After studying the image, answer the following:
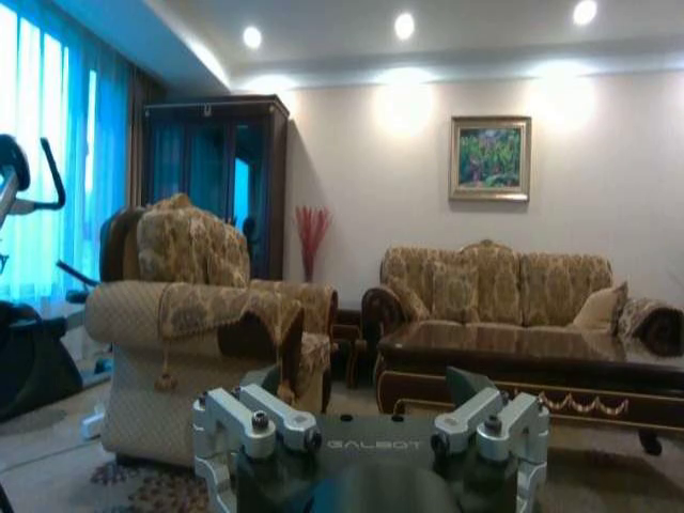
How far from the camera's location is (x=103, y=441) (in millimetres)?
1649

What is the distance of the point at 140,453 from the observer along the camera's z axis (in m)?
1.62

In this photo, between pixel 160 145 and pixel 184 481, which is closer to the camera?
pixel 184 481

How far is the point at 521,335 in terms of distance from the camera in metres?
2.09

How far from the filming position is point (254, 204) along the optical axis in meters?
3.63

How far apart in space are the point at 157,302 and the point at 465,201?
3.02 meters

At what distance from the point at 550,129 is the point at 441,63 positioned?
1.23 metres

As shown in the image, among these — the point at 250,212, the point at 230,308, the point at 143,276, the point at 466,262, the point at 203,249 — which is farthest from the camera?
the point at 250,212

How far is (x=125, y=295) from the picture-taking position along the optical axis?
5.148 feet

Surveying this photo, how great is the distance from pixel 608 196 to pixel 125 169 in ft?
16.51

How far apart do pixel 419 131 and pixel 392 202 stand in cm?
63.8

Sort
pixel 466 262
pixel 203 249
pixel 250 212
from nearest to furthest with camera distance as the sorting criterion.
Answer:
pixel 203 249 → pixel 466 262 → pixel 250 212

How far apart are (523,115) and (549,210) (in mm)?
769

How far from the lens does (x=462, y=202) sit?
363.7 cm

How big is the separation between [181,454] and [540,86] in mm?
3929

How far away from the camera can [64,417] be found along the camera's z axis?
6.930ft

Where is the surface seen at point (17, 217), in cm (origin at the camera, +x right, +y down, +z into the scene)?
(-274.8, -23.4, 286.9)

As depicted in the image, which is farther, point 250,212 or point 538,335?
point 250,212

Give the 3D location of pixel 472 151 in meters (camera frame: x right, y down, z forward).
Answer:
(1.320, -0.822, 3.623)

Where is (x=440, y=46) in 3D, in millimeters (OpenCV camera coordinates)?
(981, -1638, 3611)

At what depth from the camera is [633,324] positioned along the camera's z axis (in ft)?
8.19

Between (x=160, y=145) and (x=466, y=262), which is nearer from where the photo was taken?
(x=466, y=262)

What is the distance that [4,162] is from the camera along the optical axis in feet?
6.87
